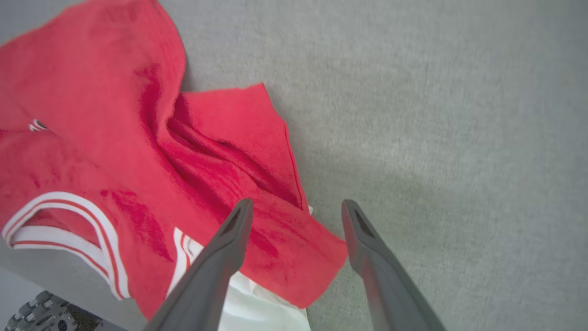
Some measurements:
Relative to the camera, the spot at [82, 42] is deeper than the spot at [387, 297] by 11.9 centimeters.
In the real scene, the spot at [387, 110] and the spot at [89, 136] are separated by 23.1 centimeters, point to point.
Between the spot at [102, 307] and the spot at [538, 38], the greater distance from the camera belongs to the spot at [102, 307].
